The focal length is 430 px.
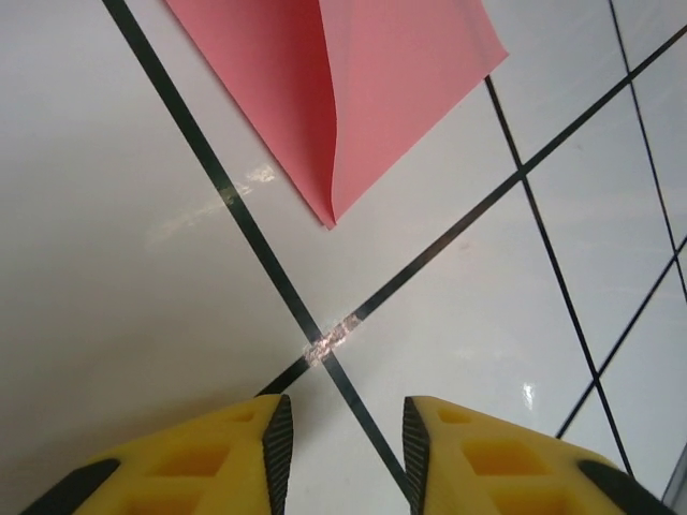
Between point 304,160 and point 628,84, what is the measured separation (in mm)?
182

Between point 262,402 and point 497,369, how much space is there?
0.096 m

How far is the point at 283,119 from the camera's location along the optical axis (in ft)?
0.337

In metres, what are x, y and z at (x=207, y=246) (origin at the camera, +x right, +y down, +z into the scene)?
(-0.029, -0.003, 0.093)

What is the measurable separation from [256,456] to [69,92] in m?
0.074

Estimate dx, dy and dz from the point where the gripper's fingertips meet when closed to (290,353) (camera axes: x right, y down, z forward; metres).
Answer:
(-0.014, -0.011, 0.011)

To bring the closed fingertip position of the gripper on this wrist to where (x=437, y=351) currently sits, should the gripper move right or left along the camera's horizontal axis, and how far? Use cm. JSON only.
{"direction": "right", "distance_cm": 2.8}

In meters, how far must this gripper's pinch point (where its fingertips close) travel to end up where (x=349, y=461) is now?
0.029

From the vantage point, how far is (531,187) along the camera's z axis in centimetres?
15.8

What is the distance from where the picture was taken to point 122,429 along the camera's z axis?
0.085 m

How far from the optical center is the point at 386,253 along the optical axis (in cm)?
12.1

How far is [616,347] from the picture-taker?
0.195 metres

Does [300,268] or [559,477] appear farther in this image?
[300,268]

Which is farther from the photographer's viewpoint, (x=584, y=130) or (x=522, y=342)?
(x=584, y=130)

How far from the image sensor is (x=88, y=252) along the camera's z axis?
81 mm

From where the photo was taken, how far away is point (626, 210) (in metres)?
0.199

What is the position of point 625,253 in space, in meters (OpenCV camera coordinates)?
(0.134, -0.003, 0.199)

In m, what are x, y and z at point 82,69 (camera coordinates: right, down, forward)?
(-0.050, -0.036, 0.080)

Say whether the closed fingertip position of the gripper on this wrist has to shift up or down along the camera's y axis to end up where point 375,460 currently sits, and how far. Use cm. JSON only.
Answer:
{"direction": "down", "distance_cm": 2.3}

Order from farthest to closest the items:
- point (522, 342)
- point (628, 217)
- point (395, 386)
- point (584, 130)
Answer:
point (628, 217), point (584, 130), point (522, 342), point (395, 386)

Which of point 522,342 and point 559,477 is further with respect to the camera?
point 522,342

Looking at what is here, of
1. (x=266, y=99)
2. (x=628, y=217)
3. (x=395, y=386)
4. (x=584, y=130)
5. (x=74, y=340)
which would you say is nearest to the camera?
(x=74, y=340)

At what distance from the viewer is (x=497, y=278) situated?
5.81 inches

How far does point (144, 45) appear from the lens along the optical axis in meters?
0.086

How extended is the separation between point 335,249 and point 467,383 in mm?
67

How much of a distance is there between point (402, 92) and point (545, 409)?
13.0cm

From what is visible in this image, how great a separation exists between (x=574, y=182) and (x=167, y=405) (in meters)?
0.170
